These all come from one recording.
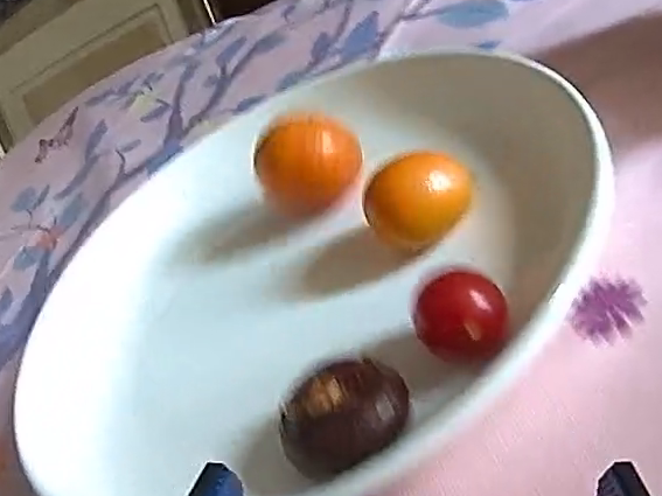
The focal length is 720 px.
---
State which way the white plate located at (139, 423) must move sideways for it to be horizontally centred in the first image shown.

right

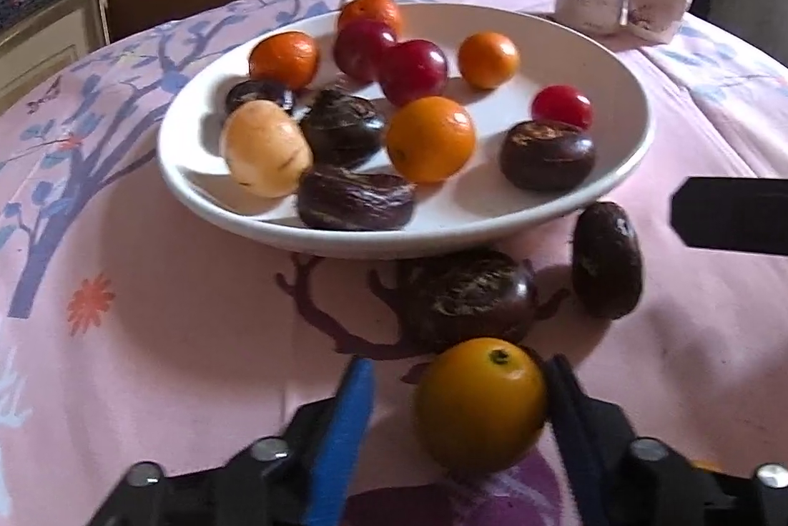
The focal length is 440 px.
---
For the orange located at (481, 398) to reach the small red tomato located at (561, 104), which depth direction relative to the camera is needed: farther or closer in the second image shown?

farther

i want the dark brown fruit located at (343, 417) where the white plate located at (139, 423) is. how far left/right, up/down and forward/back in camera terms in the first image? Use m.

left: 0.091 m, down: 0.017 m and forward: 0.069 m

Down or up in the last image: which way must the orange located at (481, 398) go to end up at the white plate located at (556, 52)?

up

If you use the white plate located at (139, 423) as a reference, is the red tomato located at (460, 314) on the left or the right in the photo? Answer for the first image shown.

right

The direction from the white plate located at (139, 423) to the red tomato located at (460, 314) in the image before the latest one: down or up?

up

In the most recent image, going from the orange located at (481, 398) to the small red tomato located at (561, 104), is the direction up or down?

up

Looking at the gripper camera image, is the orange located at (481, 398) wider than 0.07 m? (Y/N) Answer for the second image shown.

N

